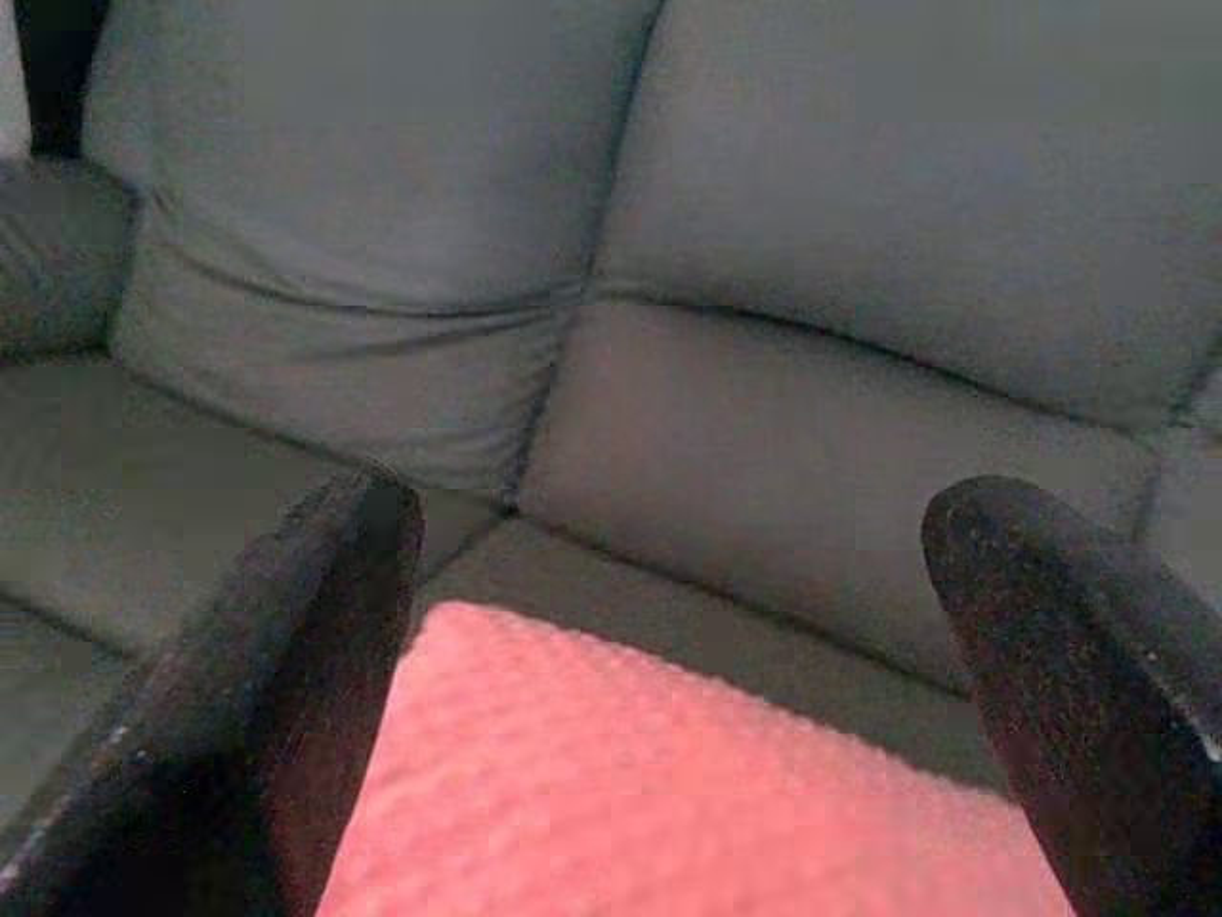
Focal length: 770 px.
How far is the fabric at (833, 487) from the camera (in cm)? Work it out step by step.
Actual size ≈ 23.4 cm
Edges: (791, 614), (879, 354)
Size in pixels = √((879 - 791)² + (614 - 354)²) = 274 px
Depth = focal length · actual size / size in pixels = 770 · 23.4 / 274 = 65.8 cm
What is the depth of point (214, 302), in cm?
77.8
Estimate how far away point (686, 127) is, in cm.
66.3
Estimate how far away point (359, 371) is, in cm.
74.8
